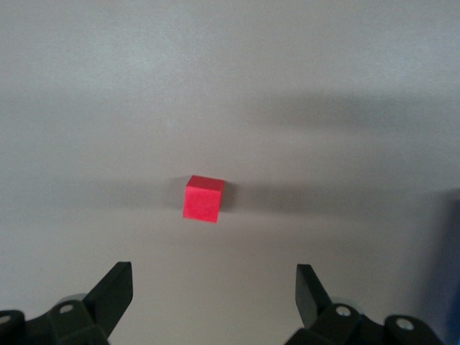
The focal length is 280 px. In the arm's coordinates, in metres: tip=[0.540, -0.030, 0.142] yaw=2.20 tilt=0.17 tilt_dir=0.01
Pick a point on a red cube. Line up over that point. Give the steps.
Red cube: pixel (203, 190)
Where the gripper would land: (234, 208)
Gap right in the picture ~ -0.023 m
Gap up in the picture ~ 0.028 m
Picture right, in the arm's axes = (cos(yaw), sin(yaw)) = (cos(2.20), sin(2.20)) = (-0.589, 0.808)
Picture up, in the arm's axes = (-sin(yaw), cos(yaw)) = (-0.808, -0.589)
Move = gap right * picture right + gap up * picture up = -0.023 * (-0.589, 0.808) + 0.028 * (-0.808, -0.589) = (-0.009, -0.035) m
Target = tip + move = (0.540, -0.030) + (-0.009, -0.035) = (0.531, -0.065) m
Distance to move = sqrt((-0.009)**2 + (-0.035)**2) = 0.036 m
Lined up to begin with (within 0.02 m)? 0.036 >= 0.02, so no
